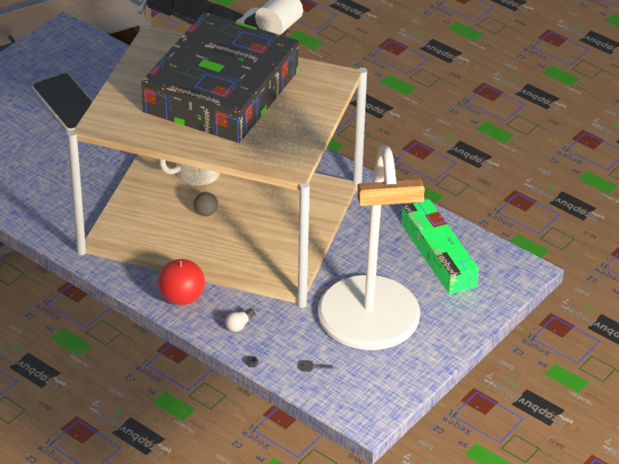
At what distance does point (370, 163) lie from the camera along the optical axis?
455.3cm

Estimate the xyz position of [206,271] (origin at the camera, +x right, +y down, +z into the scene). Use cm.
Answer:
(-16.2, 6.3, 312.0)

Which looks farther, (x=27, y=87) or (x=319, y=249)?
(x=27, y=87)

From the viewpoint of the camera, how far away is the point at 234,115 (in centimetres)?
296.1

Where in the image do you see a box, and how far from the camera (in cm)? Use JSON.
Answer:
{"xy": [439, 247], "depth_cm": 313.2}

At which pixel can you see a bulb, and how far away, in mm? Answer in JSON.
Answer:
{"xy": [239, 319], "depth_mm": 3021}

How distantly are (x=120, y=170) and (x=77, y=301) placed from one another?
0.924m

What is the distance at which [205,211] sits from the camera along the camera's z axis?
3196 mm

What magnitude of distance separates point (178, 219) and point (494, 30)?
1.928 meters

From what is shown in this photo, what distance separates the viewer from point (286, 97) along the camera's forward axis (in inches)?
121.27

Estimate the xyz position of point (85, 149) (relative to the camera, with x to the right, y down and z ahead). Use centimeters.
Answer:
(-38.2, -14.0, 336.1)

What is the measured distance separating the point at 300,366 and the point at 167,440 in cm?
98.3

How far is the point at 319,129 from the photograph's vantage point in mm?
3021

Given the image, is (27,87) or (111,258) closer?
(111,258)

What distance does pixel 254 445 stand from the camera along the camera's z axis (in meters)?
3.897

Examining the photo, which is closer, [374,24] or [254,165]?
[254,165]

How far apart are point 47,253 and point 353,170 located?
0.523m

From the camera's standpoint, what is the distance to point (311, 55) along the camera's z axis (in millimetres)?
4859

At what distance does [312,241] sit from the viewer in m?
3.178
